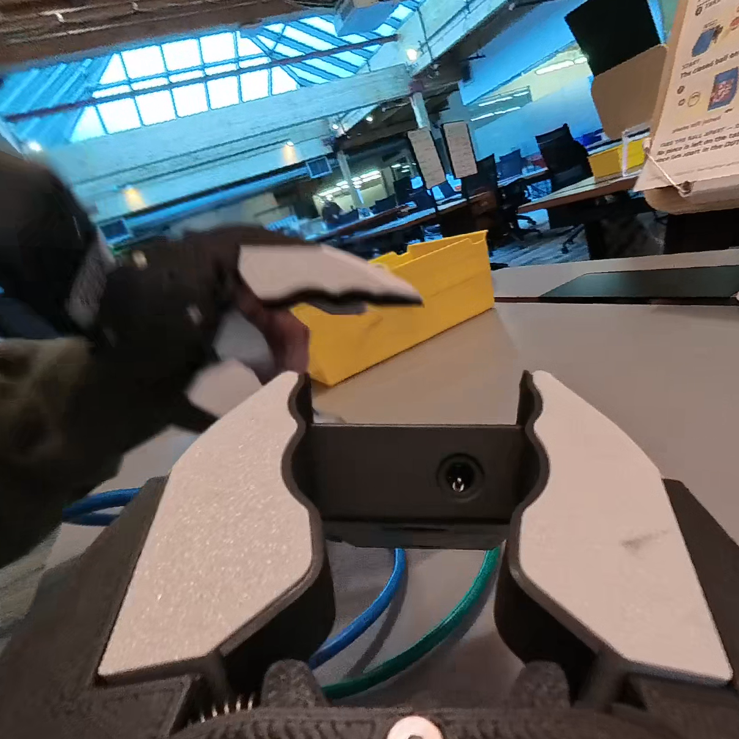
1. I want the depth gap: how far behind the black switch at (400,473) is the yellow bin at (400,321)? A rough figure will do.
0.51 m
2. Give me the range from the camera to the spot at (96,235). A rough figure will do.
0.23 m
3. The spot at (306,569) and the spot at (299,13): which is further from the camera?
The spot at (299,13)
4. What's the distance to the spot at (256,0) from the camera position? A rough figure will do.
5.14 m
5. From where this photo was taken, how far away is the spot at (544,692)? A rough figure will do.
0.05 m
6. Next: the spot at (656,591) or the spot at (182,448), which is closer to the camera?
The spot at (656,591)
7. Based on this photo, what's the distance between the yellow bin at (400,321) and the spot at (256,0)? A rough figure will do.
5.75 m
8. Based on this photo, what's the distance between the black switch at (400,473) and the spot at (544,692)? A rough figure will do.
0.06 m
